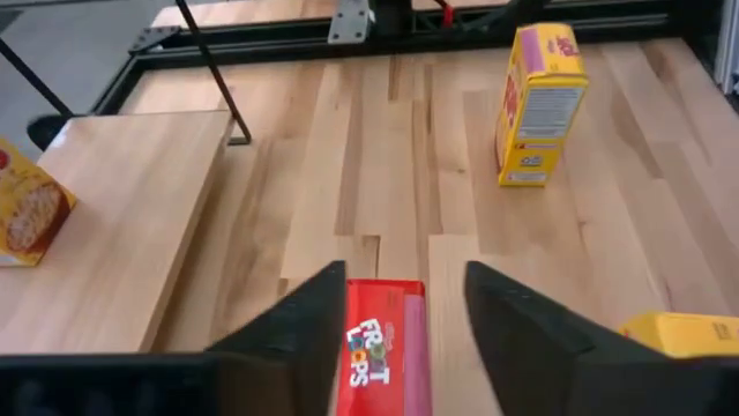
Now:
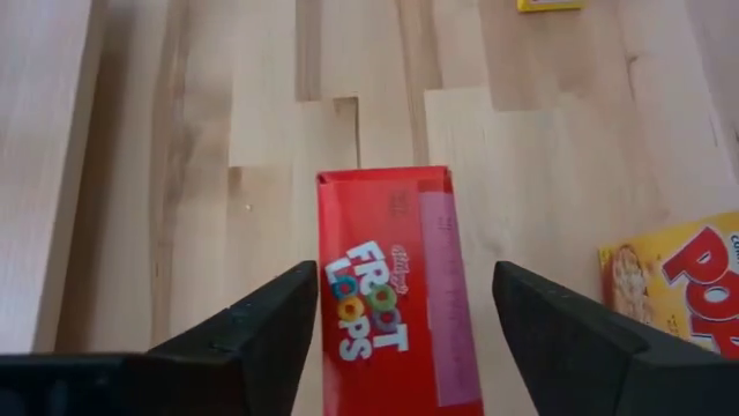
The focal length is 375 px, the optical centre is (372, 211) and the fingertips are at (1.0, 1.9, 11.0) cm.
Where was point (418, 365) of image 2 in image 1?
[394, 393]
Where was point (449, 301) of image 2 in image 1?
[418, 360]
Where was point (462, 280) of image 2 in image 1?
[426, 346]
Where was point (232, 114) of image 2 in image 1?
[288, 240]
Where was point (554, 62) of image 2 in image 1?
[525, 222]
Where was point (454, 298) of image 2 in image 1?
[421, 359]
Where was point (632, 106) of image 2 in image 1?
[583, 257]
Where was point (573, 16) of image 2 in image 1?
[539, 191]
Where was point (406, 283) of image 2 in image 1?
[392, 344]
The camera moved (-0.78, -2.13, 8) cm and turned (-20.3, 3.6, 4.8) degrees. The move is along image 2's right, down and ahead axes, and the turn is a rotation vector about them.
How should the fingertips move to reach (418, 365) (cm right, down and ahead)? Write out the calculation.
In image 1: (394, 393)
Lens distortion: small
Corrected for the turn = (394, 393) rotated by (20.3, -3.6, -4.8) degrees = (378, 246)
Shift in y = 246 - 365 = -119 px
Pixels from centre = 246 - 211 = 35 px
Depth = (focal length * move down - pixels from centre * move ahead) / shift = (375 * (-2.13) - 35 * 8) / (-119) = (-798.75 - 280) / (-119) = -1078.75 / (-119) = 9.1 cm
Right of the camera = (x - centre x) * depth / focal length = (418 - 372) * 9.1 / 375 = 1.1 cm
Down from the camera = (y - centre y) * depth / focal length = (365 - 211) * 9.1 / 375 = 3.7 cm
From the fingertips = (right, down, depth) - fingertips = (1.1, 3.7, 9.1) - (1.0, 1.9, 11.0) = (0.1, 1.8, -1.9) cm
Would closing now pinch that exact spot? maybe
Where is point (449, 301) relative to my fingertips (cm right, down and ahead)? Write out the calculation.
In image 1: (418, 360)
Lens distortion: small
Corrected for the turn = (418, 360) rotated by (20.3, -3.6, -4.8) degrees = (398, 217)
Shift in y = 217 - 301 = -84 px
Pixels from centre = 217 - 211 = 6 px
Depth = (focal length * move down - pixels from centre * move ahead) / shift = (375 * (-2.13) - 6 * 8) / (-84) = (-798.75 - 48) / (-84) = -846.75 / (-84) = 10.1 cm
Right of the camera = (x - centre x) * depth / focal length = (449 - 372) * 10.1 / 375 = 2.1 cm
Down from the camera = (y - centre y) * depth / focal length = (301 - 211) * 10.1 / 375 = 2.4 cm
From the fingertips = (right, down, depth) - fingertips = (2.1, 2.4, 10.1) - (1.0, 1.9, 11.0) = (1.1, 0.5, -0.9) cm
Would closing now pinch that exact spot? yes
